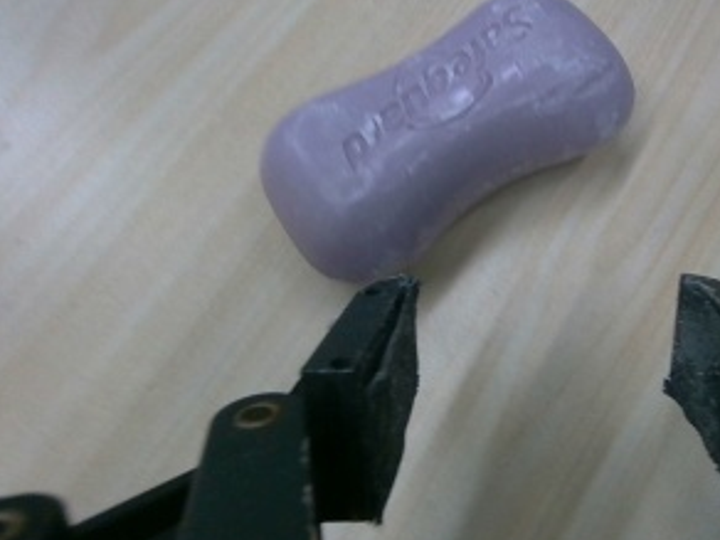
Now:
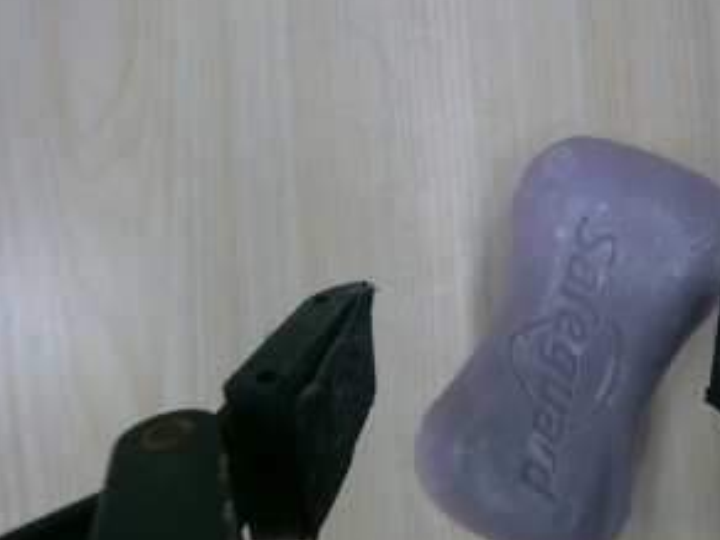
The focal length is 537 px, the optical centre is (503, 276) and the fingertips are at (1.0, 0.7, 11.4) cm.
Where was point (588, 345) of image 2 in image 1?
[462, 81]
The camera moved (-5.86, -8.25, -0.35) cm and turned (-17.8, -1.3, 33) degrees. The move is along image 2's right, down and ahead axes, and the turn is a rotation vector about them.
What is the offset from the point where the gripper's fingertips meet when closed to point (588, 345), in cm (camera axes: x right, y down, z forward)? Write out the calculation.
Match in image 1: (462, 81)
Lens distortion: small
Corrected for the turn = (462, 81) rotated by (17.8, 1.3, -33) degrees = (300, -63)
Shift in y = -63 − 345 = -408 px
Pixels from centre = -63 − 276 = -339 px
Depth = (focal length × move down − pixels from centre × move ahead) ÷ shift = (537 × (-8.25) − (-339) × (-0.35)) ÷ (-408) = (-4430.25 − 118.65) ÷ (-408) = -4548.9 ÷ (-408) = 11.1 cm
Right of the camera = (x − centre x) × depth ÷ focal length = (588 − 503) × 11.1 ÷ 537 = 1.8 cm
Down from the camera = (y − centre y) × depth ÷ focal length = (345 − 276) × 11.1 ÷ 537 = 1.4 cm
Offset = (right, down, depth) − fingertips = (1.8, 1.4, 11.1) − (1.0, 0.7, 11.4) = (0.8, 0.7, -0.3) cm
Would the fingertips close on that exact spot? yes
